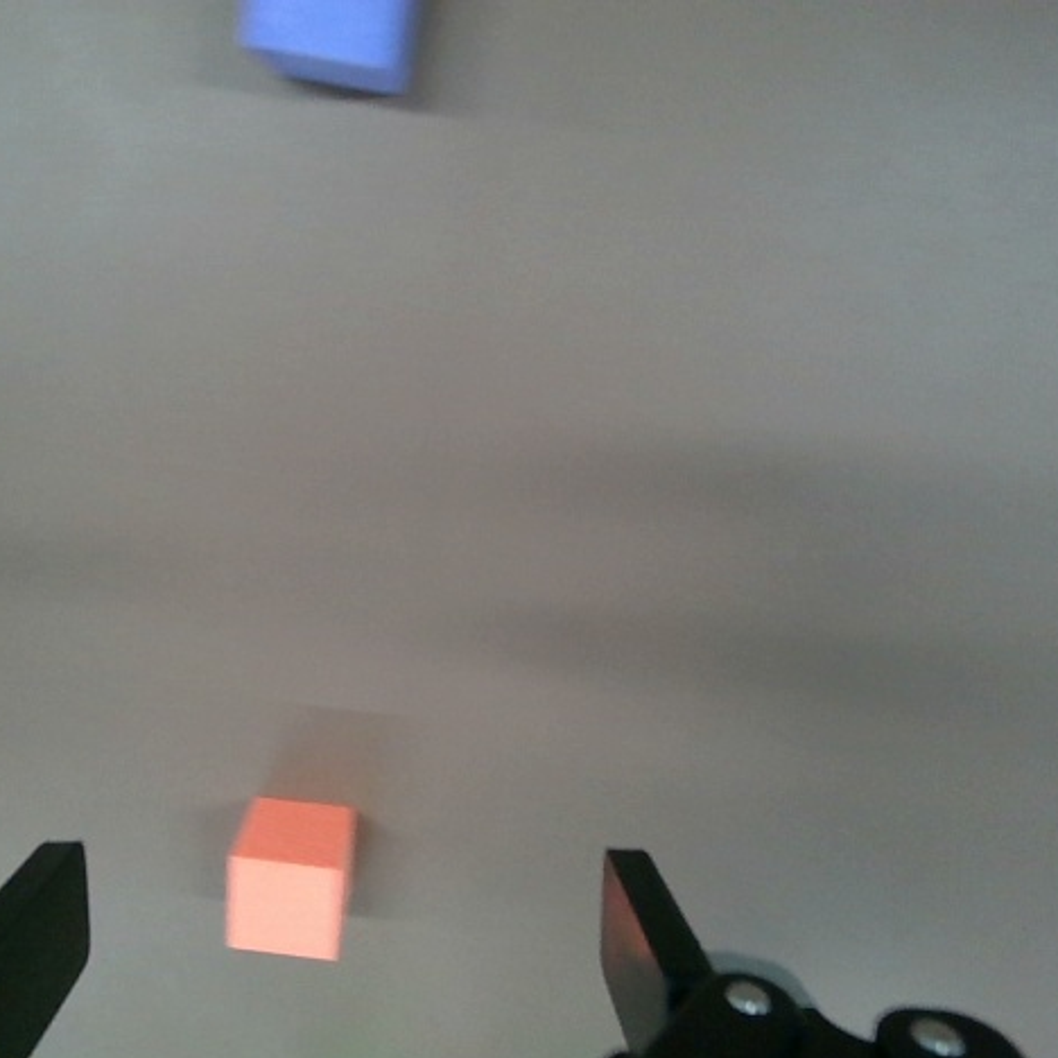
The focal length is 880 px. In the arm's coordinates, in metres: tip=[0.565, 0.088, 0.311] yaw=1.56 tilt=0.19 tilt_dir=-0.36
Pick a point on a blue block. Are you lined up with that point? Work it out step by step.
Blue block: at (342, 44)
Spot straight below the gripper: (422, 484)
Error right in the picture: about -0.027 m
Error up in the picture: about 0.195 m
Picture right, in the arm's axes = (cos(yaw), sin(yaw)) = (cos(1.56), sin(1.56)) = (0.011, 1.000)
Picture up, in the arm's axes = (-sin(yaw), cos(yaw)) = (-1.000, 0.011)
Move = error right * picture right + error up * picture up = -0.027 * (0.011, 1.000) + 0.195 * (-1.000, 0.011) = (-0.195, -0.025) m
New position = tip + move = (0.565, 0.088) + (-0.195, -0.025) = (0.370, 0.063) m
Length of the move = sqrt((-0.195)^2 + (-0.025)^2) = 0.197 m
Lined up (within 0.02 m)? 0.197 >= 0.02, so no
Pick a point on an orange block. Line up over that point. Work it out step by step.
Orange block: at (292, 860)
Spot straight below the gripper: (422, 484)
Error right in the picture: about -0.073 m
Error up in the picture: about -0.203 m
Picture right, in the arm's axes = (cos(yaw), sin(yaw)) = (cos(1.56), sin(1.56)) = (0.011, 1.000)
Picture up, in the arm's axes = (-sin(yaw), cos(yaw)) = (-1.000, 0.011)
Move = error right * picture right + error up * picture up = -0.073 * (0.011, 1.000) + (-0.203) * (-1.000, 0.011) = (0.202, -0.075) m
New position = tip + move = (0.565, 0.088) + (0.202, -0.075) = (0.767, 0.013) m
Length of the move = sqrt(0.202^2 + (-0.075)^2) = 0.215 m
Lined up to begin with (within 0.02 m)? 0.215 >= 0.02, so no
